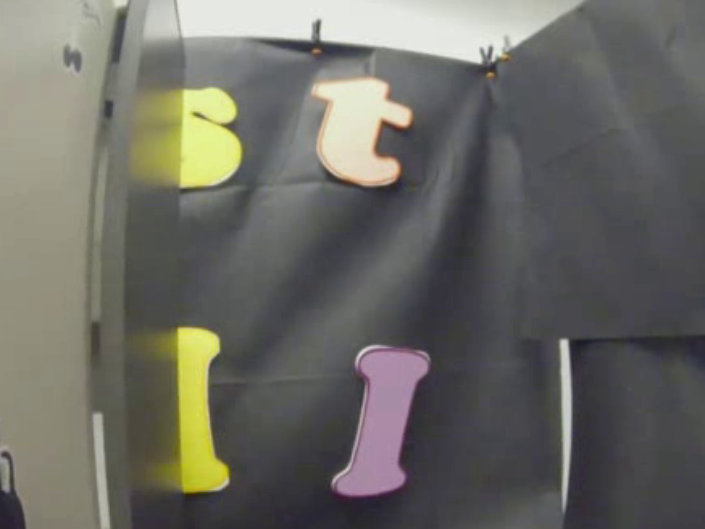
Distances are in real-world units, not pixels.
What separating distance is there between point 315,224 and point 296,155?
163 millimetres

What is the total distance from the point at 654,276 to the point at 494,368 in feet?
1.308

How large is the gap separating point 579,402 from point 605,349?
0.130 meters

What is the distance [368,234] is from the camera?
3.163 ft

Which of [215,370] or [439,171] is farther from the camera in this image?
[439,171]

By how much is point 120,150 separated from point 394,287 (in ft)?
2.229

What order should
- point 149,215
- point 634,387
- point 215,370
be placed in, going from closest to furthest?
point 149,215 < point 634,387 < point 215,370

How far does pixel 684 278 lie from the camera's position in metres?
0.589

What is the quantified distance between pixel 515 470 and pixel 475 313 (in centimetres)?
34.8

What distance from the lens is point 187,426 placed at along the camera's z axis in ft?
2.519

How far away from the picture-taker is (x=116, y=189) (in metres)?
0.313

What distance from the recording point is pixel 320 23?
107.2 cm

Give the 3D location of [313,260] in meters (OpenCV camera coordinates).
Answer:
(-0.068, -0.009, 0.930)

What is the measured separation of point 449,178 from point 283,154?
0.325 m

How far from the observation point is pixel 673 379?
595 mm

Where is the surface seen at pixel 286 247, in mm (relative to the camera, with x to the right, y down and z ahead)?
(-116, -35, 923)

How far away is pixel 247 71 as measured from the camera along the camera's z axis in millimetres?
1000

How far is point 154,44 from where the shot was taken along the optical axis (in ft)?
1.295

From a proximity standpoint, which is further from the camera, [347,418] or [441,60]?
[441,60]

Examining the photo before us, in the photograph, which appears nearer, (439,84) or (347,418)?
(347,418)

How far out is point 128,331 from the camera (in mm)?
308

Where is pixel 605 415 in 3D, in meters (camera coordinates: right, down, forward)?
(0.404, 0.232, 0.705)

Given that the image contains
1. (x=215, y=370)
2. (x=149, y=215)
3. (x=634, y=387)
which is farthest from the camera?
(x=215, y=370)
